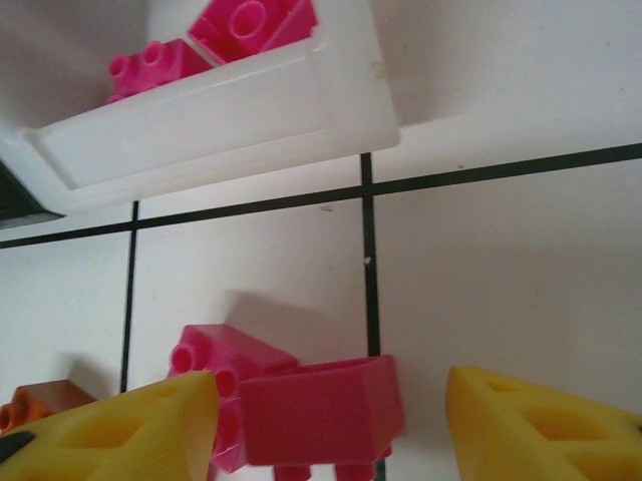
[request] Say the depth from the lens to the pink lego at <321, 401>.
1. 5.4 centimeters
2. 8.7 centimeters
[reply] 2.
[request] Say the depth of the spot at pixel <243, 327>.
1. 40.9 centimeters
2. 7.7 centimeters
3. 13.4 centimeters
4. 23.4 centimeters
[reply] 3.
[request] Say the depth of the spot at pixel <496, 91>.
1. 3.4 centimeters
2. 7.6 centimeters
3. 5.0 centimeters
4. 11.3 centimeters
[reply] 4.
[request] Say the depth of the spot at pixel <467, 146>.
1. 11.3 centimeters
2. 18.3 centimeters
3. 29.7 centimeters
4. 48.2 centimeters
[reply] 1.
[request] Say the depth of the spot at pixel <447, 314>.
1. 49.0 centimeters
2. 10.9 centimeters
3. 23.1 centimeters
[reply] 2.
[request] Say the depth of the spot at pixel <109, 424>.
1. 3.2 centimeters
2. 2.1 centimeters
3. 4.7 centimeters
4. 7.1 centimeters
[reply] 4.
